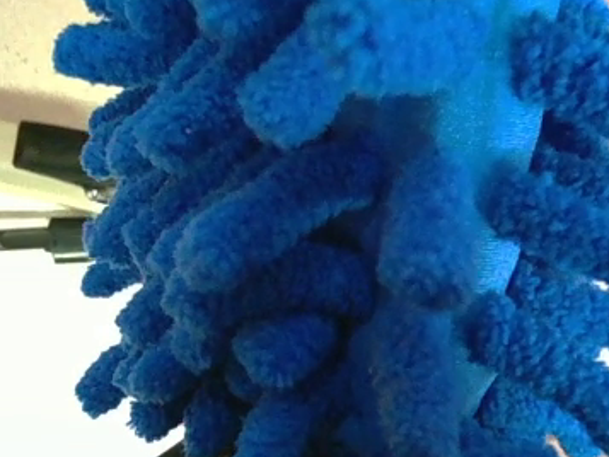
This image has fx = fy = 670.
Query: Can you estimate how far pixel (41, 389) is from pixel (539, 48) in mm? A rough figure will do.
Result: about 378 mm
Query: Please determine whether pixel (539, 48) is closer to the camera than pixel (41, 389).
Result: yep
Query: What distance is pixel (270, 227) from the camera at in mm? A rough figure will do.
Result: about 69 mm
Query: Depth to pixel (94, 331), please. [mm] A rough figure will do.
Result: about 403 mm
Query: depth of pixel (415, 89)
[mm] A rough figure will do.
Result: about 65 mm
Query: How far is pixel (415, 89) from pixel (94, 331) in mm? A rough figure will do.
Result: about 372 mm
